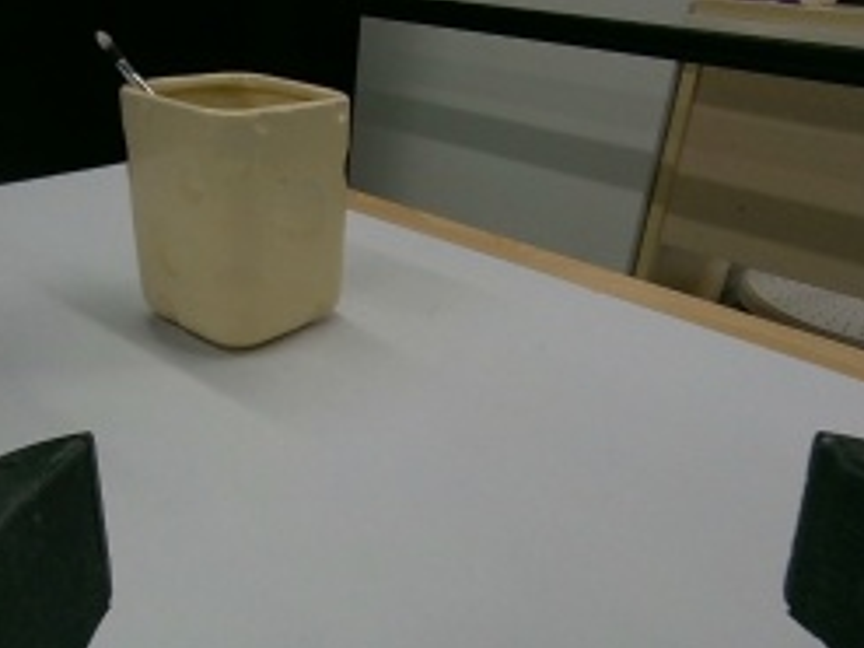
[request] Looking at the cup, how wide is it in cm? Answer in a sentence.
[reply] For the cup, the width is 9.7 centimeters.
